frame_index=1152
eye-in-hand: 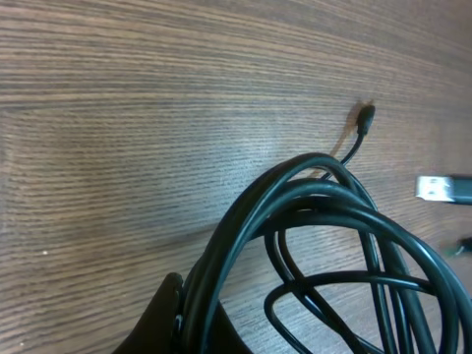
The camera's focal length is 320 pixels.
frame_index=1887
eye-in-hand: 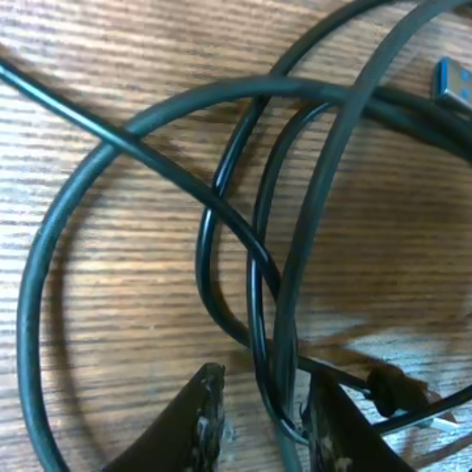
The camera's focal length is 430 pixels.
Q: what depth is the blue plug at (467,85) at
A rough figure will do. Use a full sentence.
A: Relative to the camera, the blue plug at (467,85) sits at a depth of 11 centimeters.
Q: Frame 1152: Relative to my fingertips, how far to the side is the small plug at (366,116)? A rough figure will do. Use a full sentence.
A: Measured sideways from the fingers, the position of the small plug at (366,116) is 12 centimeters to the right.
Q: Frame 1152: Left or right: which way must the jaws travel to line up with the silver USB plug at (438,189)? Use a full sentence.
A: The lateral correction needed for the silver USB plug at (438,189) is to the right.
